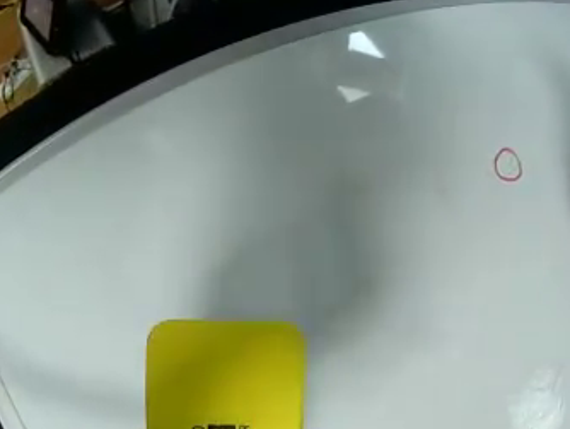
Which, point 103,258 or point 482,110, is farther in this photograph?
point 482,110

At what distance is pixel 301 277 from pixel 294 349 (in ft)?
0.305

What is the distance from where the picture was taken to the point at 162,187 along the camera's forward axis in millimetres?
194

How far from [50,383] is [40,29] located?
3.081ft

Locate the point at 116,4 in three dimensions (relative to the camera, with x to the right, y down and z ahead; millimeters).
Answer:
(-510, -741, 971)

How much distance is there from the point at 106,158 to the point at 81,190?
0.081 feet

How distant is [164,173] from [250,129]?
5.6cm

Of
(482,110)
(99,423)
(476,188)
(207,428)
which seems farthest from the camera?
(482,110)

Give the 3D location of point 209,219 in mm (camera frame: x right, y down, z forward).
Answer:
(-41, 2, 192)

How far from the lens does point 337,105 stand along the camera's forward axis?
0.222 meters

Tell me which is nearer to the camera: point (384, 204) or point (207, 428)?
point (207, 428)

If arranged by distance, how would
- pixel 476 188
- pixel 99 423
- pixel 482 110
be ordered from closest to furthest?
1. pixel 99 423
2. pixel 476 188
3. pixel 482 110

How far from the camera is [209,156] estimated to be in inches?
7.97

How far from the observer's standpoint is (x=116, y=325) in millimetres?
170

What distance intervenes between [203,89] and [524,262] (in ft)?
0.793

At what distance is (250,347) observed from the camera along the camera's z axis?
3.73 inches

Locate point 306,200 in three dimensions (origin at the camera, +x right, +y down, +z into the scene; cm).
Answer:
(1.2, -0.8, 20.2)

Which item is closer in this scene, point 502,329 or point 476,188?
point 502,329

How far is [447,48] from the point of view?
0.255 m

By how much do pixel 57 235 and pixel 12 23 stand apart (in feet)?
5.543

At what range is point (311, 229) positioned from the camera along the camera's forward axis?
7.77 inches

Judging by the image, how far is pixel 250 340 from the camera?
9.5 cm

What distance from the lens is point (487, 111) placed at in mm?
242
